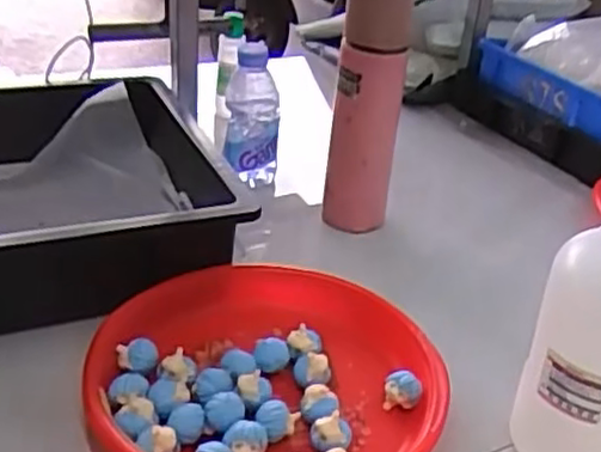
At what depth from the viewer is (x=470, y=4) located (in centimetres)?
104.7

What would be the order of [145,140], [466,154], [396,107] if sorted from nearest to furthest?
[396,107] → [145,140] → [466,154]

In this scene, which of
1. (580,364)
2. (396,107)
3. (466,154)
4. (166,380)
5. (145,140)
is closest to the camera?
(580,364)

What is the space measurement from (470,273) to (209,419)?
33.2 centimetres

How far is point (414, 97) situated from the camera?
1.093 metres

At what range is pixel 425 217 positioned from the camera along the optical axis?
2.843ft

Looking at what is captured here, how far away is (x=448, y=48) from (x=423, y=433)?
28.26 inches

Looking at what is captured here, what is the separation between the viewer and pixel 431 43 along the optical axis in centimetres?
111.6

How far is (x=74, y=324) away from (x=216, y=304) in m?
0.112

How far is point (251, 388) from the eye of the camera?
57.4 cm

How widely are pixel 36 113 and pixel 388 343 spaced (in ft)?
1.460

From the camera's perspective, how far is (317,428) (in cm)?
54.5

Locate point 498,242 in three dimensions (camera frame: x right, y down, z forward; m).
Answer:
(0.207, 0.017, 0.819)

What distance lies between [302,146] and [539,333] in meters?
0.929

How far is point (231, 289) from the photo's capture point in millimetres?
672

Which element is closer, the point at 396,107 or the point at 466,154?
the point at 396,107

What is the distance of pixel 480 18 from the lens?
41.47 inches

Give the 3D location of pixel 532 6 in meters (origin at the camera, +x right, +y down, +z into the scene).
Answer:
(0.344, -0.326, 1.155)

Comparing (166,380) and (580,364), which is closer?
(580,364)

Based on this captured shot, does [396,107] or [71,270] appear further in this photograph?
[396,107]

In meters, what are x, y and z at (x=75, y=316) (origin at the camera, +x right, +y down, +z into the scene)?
(-0.177, 0.071, 0.648)

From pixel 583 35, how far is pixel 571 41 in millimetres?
24

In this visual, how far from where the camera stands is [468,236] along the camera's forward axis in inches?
32.86
